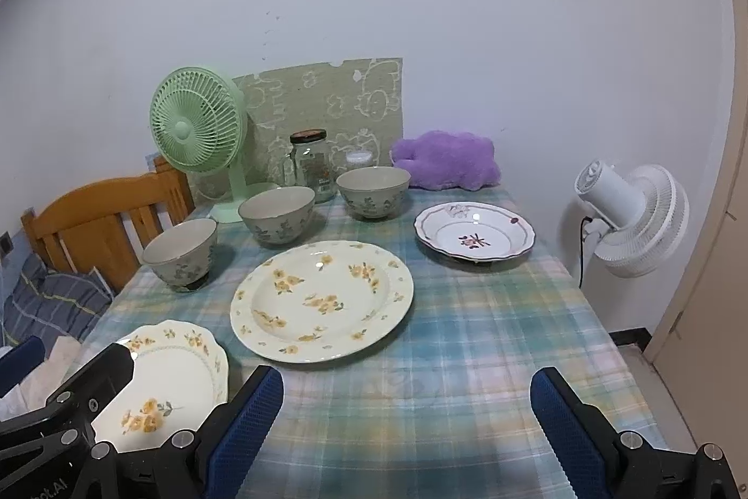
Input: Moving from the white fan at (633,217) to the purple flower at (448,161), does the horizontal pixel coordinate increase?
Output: no
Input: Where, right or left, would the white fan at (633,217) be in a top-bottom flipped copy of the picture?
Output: right
